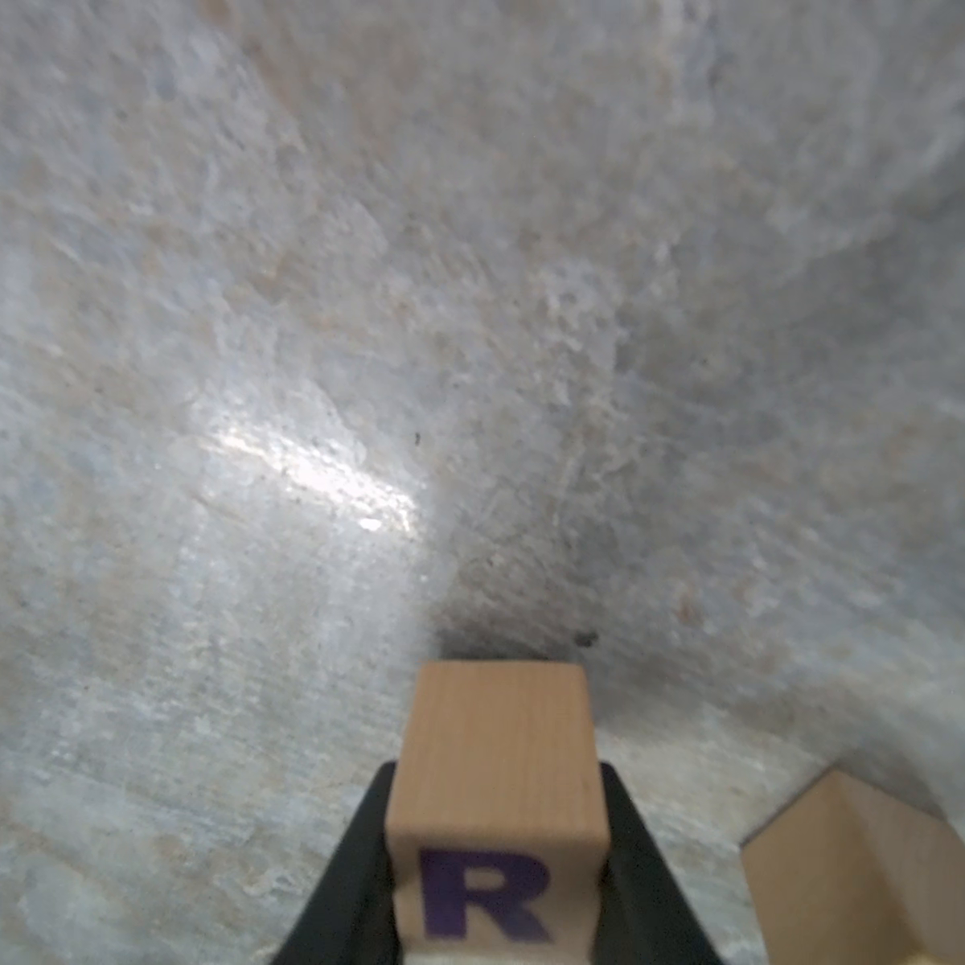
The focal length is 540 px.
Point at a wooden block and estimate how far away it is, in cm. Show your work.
Pixel: (498, 809)
Opposite edges: (389, 802), (606, 814)
Size in pixels = √((606 - 389)² + (814 - 802)²) = 217 px
Real size ≈ 2.9 cm
Distance = focal length · real size / size in pixels = 540 · 2.9 / 217 = 7.2 cm
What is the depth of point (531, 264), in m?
0.07
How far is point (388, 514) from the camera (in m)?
0.09
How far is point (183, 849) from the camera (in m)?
0.14
